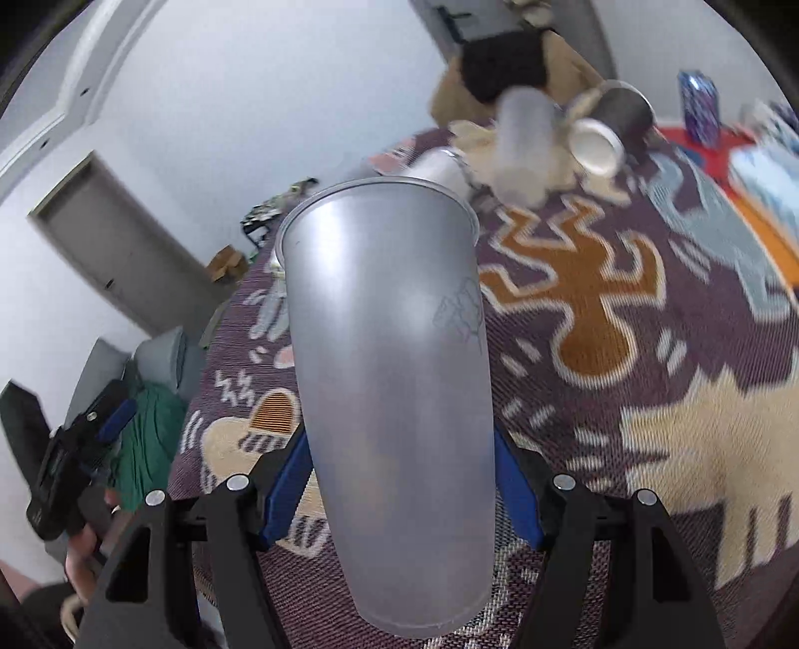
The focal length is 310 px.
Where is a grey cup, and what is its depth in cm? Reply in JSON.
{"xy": [390, 360], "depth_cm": 8.9}
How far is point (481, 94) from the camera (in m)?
0.674
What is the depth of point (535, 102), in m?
0.264
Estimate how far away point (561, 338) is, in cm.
18.1
